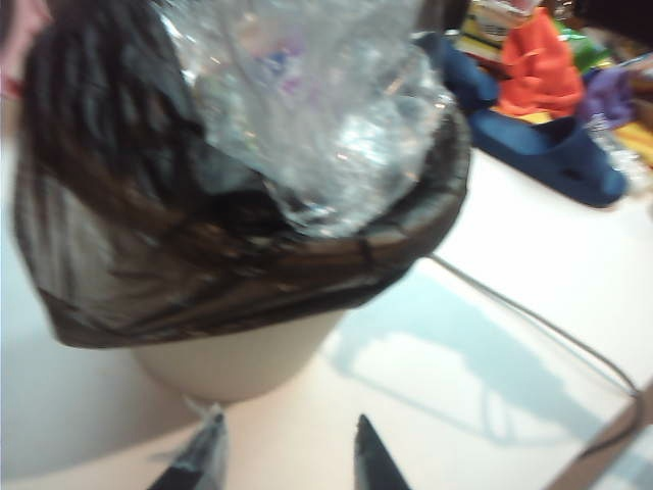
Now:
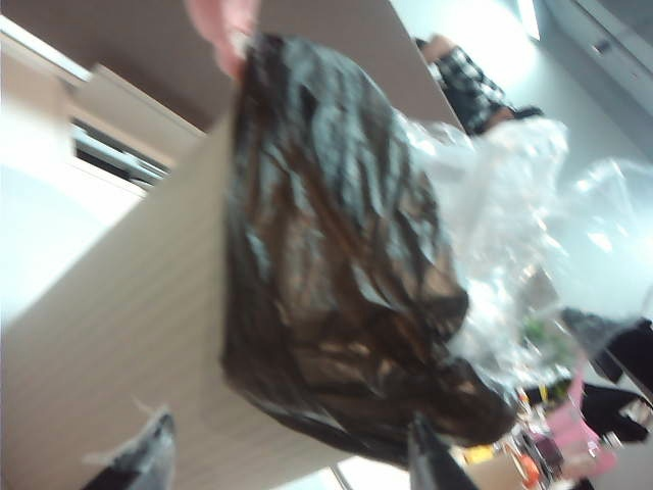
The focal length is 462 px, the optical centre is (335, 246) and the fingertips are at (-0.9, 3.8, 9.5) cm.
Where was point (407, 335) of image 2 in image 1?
[205, 245]
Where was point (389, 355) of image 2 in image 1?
[206, 266]
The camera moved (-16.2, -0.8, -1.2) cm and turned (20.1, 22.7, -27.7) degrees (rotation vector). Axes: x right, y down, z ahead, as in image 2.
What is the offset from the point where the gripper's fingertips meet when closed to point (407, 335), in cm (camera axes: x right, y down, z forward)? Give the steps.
In image 1: (205, 245)
Lens distortion: small
With the camera's turn undone = (205, 245) rotated by (-20.1, -22.7, 27.7) degrees = (-59, 296)
Disparity in x = -59 - 407 = -466 px
Pixels from centre = -59 - 335 = -394 px
Depth = (focal length * move right - pixels from centre * move ahead) / disparity = (462 * (-16.2) - (-394) * (-1.2)) / (-466) = (-7484.4 - 472.8) / (-466) = -7957.2 / (-466) = 17.1 cm
Right of the camera = (x - centre x) * depth / focal length = (407 - 335) * 17.1 / 462 = 2.7 cm
Down from the camera = (y - centre y) * depth / focal length = (335 - 246) * 17.1 / 462 = 3.3 cm
Offset = (right, down, depth) - fingertips = (2.7, 3.3, 17.1) - (-0.9, 3.8, 9.5) = (3.6, -0.5, 7.6) cm
Would the fingertips close on that exact spot? no
